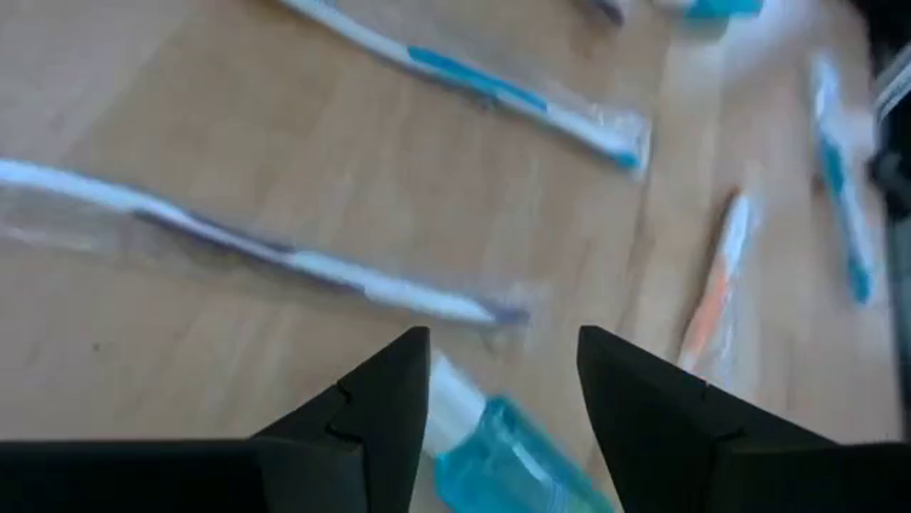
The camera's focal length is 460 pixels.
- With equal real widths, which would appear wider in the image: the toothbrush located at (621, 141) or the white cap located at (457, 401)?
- The white cap
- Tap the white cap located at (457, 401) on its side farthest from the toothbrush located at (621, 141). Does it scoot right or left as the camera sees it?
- Right
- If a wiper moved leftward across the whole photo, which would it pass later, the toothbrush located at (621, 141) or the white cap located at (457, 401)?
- The white cap
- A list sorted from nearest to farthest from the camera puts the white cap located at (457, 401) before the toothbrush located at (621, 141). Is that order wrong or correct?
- Correct
